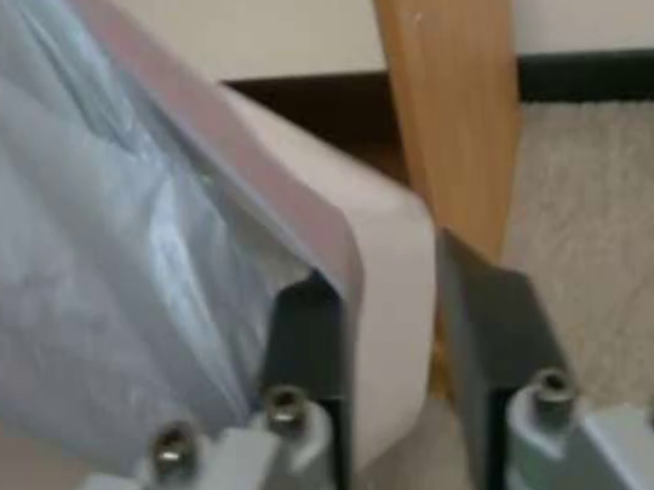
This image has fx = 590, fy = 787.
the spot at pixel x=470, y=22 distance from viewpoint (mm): 494
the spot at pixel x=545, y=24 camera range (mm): 734
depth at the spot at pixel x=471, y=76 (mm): 507
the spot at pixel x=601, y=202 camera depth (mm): 642
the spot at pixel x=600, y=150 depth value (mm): 684
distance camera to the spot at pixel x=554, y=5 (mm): 717
